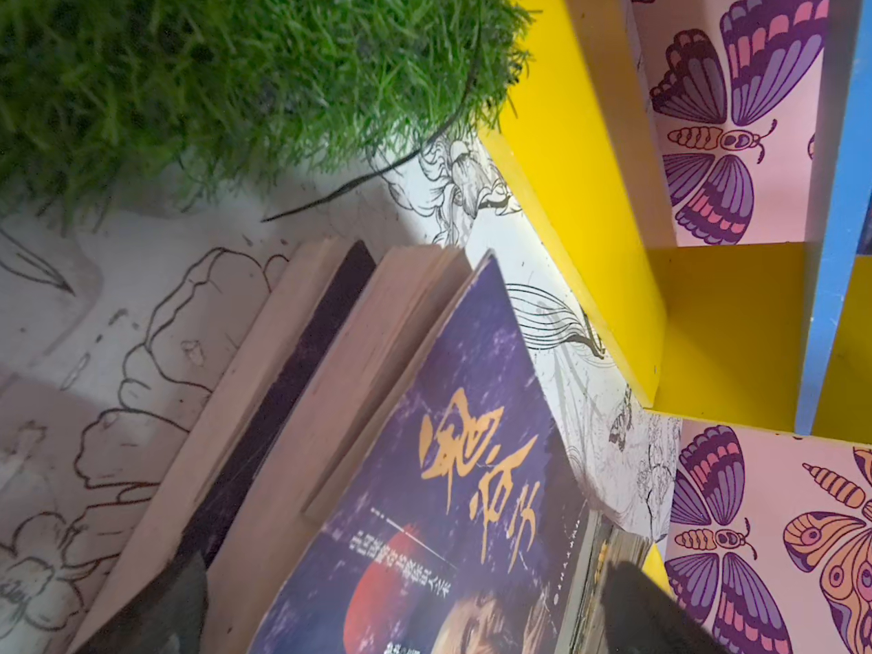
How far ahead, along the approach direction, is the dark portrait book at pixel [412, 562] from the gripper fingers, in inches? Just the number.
1.4
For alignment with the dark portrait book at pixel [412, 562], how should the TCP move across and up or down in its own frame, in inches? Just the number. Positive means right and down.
(0.2, 1.5)
